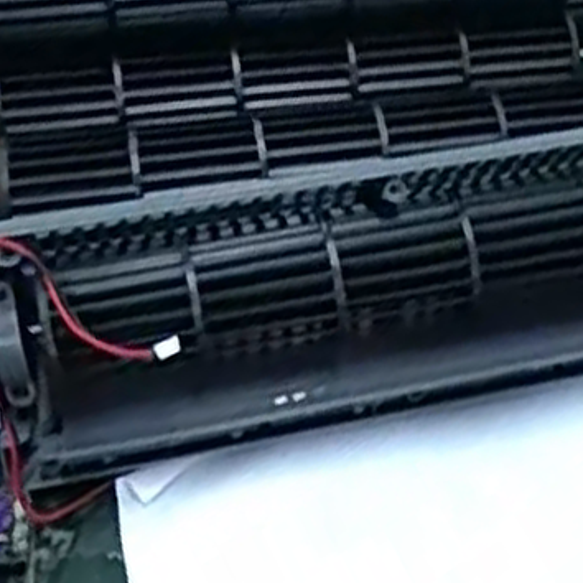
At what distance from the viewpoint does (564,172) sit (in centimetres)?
37.2

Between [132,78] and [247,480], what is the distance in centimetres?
15.3

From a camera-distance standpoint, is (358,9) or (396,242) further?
(358,9)

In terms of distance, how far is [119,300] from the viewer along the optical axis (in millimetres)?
354

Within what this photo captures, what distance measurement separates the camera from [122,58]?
423 millimetres

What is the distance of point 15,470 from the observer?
1.205ft

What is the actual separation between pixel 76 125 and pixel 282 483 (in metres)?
0.152

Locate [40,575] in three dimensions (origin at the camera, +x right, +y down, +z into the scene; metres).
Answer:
(-0.075, 0.085, 0.364)

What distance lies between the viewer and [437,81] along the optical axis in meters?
0.432

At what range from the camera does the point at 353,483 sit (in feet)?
1.198

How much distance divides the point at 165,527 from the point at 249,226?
96mm

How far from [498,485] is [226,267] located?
0.350ft

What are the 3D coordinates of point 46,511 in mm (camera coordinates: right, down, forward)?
(-75, 67, 371)

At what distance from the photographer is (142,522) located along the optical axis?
0.370 meters

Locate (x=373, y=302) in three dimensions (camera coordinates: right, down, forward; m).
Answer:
(0.026, 0.003, 0.368)

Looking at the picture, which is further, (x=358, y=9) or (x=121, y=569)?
(x=358, y=9)

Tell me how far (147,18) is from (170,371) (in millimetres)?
134

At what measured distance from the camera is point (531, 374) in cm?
38.1

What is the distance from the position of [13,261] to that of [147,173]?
0.245ft

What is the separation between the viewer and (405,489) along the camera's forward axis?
36.2 centimetres

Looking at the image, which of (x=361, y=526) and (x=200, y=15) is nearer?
(x=361, y=526)
